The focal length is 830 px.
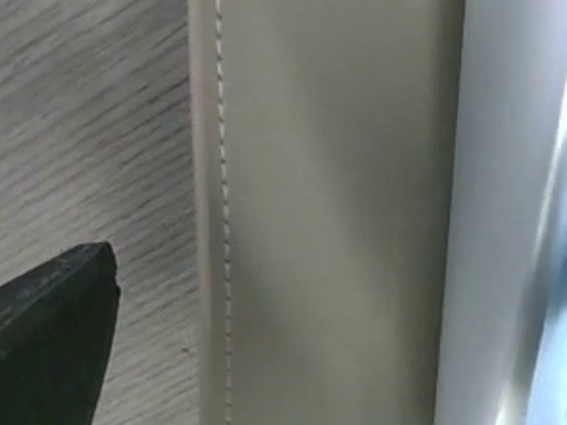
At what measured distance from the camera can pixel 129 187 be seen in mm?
170

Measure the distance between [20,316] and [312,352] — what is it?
60 mm

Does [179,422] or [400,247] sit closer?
[400,247]

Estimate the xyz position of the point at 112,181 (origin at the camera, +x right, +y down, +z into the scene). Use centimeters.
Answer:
(-3.4, -0.6, 16.9)

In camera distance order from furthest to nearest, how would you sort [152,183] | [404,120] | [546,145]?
[152,183] → [404,120] → [546,145]

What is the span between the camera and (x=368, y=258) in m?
0.153

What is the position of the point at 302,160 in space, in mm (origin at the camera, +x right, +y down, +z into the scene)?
(4, -9, 142)

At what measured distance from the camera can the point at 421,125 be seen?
0.150m

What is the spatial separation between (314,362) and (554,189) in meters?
0.056

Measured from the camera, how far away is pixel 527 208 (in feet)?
0.435

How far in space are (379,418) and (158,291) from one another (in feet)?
0.171

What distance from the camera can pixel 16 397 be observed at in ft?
0.366

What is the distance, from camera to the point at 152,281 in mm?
175

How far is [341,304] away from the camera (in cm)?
15.4

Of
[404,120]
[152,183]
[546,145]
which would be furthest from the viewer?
[152,183]

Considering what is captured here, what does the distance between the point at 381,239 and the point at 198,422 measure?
56 millimetres

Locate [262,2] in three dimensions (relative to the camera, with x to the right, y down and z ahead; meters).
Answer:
(-0.003, -0.034, 0.135)

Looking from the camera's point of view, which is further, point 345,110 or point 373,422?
point 373,422

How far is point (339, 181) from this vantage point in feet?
0.479

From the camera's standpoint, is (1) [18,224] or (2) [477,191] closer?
(2) [477,191]

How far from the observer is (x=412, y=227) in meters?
0.156
